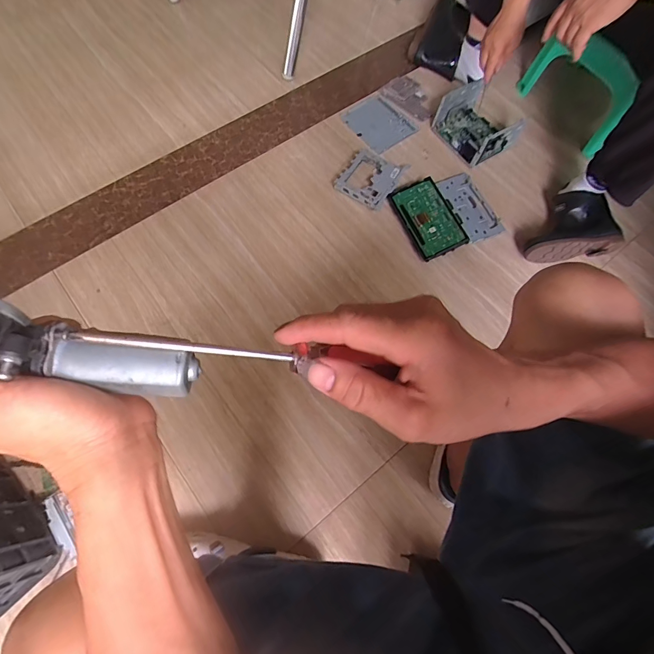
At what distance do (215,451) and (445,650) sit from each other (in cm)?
51.4

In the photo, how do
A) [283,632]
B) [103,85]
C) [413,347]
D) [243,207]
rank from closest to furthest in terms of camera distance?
1. [413,347]
2. [283,632]
3. [243,207]
4. [103,85]

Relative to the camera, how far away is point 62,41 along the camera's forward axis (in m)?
1.098

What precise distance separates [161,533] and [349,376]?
143 millimetres

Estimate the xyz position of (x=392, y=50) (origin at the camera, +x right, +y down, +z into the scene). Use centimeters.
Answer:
(18.4, -77.4, 104.5)

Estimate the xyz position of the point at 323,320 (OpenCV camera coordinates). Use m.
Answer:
(-0.002, -0.004, 0.206)

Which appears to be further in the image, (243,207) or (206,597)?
(243,207)

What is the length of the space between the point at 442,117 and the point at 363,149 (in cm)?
22.2

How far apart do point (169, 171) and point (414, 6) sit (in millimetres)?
927

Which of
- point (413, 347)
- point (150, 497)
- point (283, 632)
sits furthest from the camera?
point (283, 632)

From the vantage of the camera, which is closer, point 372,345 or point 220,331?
point 372,345

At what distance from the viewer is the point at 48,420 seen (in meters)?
0.177

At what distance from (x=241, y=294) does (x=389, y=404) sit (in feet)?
2.269

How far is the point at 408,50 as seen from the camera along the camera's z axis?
1.029 meters

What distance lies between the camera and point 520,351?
41.7 cm

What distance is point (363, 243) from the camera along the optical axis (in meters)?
0.903

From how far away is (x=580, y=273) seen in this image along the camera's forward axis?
358mm

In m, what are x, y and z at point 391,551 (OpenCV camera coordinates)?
(0.117, 0.407, 0.677)

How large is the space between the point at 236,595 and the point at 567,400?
310mm

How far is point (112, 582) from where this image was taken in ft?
0.637

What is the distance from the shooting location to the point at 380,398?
203 millimetres

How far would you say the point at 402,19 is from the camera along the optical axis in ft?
3.890

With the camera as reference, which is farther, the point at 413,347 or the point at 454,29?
the point at 454,29
